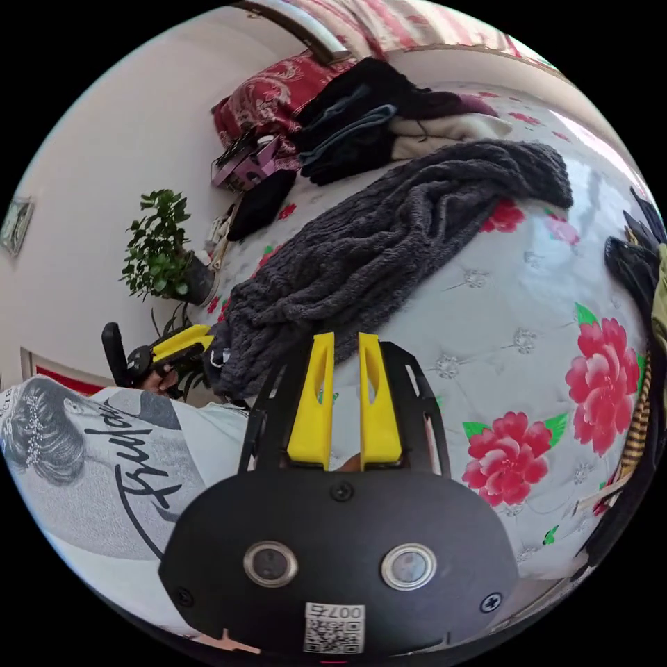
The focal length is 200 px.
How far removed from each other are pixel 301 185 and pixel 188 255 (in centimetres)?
57.7

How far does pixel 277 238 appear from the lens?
63.1 cm

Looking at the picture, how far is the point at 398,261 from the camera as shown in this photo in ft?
0.855

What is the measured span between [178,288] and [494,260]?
934mm

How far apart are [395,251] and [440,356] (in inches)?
6.73

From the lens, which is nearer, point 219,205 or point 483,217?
point 483,217

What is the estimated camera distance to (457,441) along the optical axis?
224 millimetres

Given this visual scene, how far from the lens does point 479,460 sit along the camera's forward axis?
198 millimetres

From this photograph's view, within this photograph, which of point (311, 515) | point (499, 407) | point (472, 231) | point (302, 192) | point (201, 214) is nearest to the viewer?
point (311, 515)

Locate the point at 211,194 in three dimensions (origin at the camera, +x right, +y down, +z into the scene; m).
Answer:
(-0.801, -0.978, 0.949)

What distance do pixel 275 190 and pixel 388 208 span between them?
23.92 inches

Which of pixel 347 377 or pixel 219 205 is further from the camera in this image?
pixel 219 205

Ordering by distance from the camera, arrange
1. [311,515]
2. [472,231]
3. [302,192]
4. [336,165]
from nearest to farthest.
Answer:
[311,515], [472,231], [336,165], [302,192]

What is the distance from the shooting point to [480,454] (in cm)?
20.0

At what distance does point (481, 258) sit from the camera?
26.6cm

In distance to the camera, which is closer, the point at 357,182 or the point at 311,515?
the point at 311,515

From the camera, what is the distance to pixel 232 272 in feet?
2.510

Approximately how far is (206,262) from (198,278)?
0.431 meters

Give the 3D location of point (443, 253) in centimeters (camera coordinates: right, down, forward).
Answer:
(19.2, -14.8, 28.3)

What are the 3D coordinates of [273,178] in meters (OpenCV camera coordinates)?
(-0.269, -0.758, 0.705)

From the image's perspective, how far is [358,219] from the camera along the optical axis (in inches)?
14.47

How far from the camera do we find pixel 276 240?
63.1cm
